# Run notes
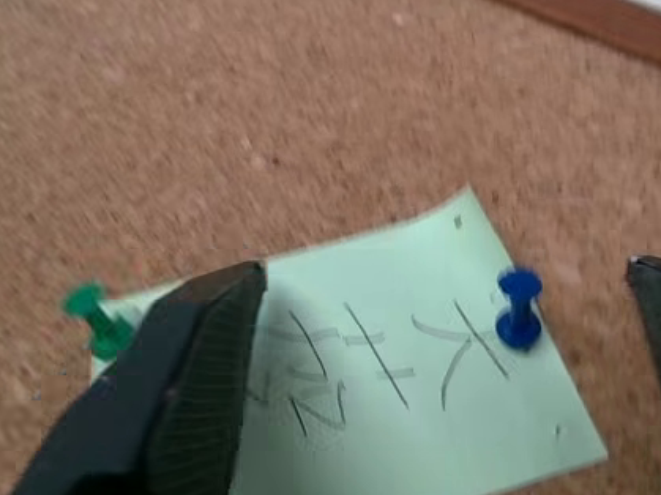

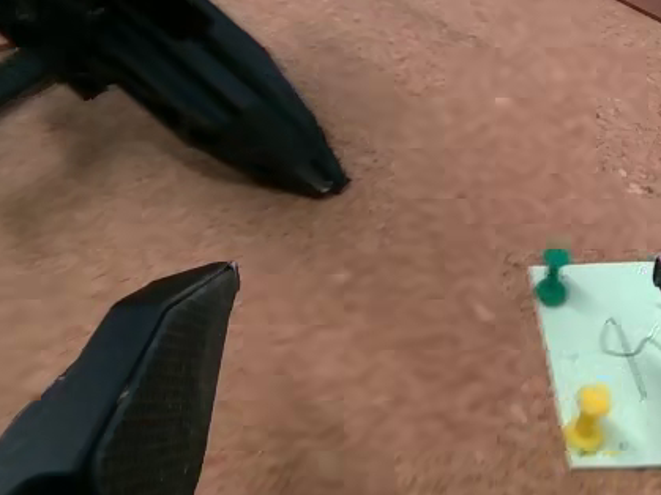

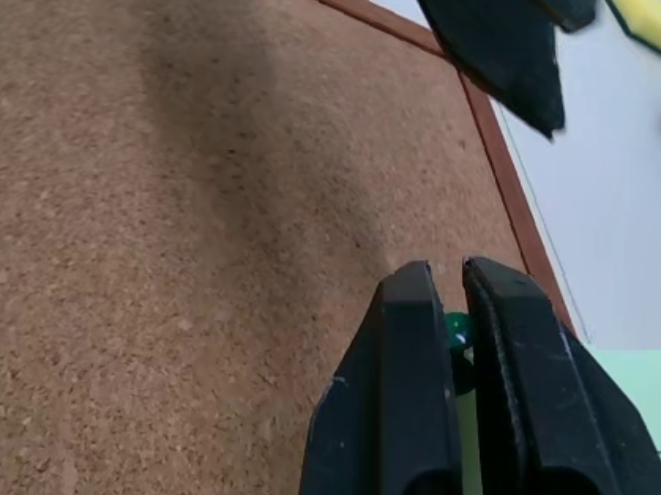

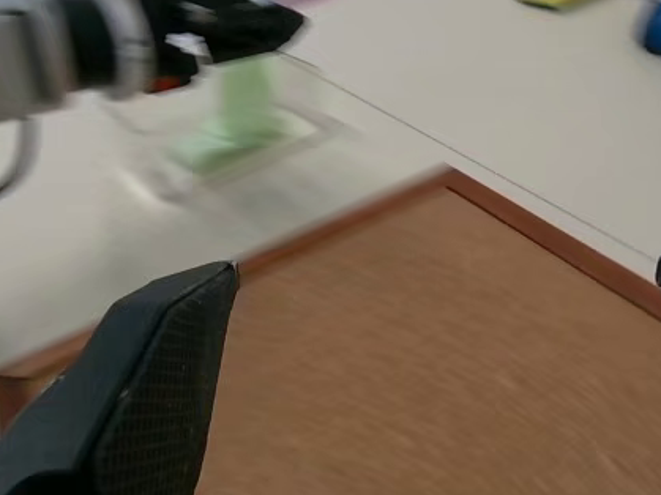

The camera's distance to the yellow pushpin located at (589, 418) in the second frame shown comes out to 11.6 cm.
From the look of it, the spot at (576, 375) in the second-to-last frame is 6.6 cm from the camera.
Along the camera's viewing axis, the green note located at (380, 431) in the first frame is 9.6 cm out.
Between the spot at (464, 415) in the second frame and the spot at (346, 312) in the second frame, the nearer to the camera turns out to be the spot at (464, 415) in the second frame.
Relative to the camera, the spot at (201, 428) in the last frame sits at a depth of 8.5 cm.
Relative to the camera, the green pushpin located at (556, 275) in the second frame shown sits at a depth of 14.0 cm.
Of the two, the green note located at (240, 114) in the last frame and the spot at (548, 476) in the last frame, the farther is the green note located at (240, 114) in the last frame.
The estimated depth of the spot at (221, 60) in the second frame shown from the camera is 16.9 cm.
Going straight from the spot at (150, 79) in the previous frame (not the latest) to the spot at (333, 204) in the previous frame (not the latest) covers 7.6 cm.
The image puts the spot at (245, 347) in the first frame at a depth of 9.6 cm.
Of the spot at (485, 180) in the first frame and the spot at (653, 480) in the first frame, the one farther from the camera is the spot at (485, 180) in the first frame.
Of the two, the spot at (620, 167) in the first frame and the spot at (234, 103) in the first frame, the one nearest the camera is the spot at (620, 167) in the first frame.
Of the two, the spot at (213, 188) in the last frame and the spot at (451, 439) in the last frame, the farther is the spot at (213, 188) in the last frame.
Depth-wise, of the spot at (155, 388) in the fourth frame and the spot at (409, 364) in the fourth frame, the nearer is the spot at (155, 388) in the fourth frame.
